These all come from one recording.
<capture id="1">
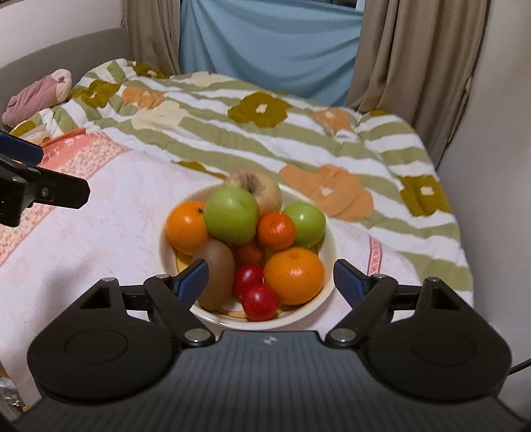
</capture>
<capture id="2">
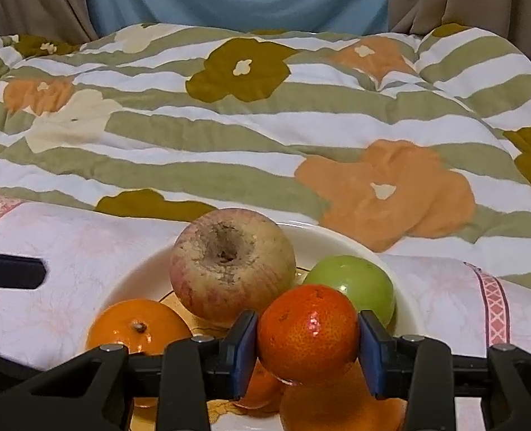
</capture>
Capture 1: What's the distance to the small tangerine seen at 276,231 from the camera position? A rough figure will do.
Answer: around 23 cm
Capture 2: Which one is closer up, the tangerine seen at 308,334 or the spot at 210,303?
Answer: the tangerine seen at 308,334
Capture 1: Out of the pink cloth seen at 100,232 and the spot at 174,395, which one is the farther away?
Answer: the pink cloth seen at 100,232
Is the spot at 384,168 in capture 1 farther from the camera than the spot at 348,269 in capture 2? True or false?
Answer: true
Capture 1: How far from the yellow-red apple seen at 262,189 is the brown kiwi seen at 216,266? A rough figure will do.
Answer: around 10 cm
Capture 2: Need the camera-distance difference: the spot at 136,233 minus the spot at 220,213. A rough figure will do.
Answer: around 10 cm
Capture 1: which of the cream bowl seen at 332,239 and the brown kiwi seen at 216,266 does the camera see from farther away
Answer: the cream bowl
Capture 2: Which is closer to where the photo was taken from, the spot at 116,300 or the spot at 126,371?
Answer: the spot at 126,371
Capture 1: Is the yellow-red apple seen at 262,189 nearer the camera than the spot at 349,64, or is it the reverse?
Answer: the yellow-red apple seen at 262,189
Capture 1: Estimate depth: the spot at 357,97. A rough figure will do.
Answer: around 115 cm
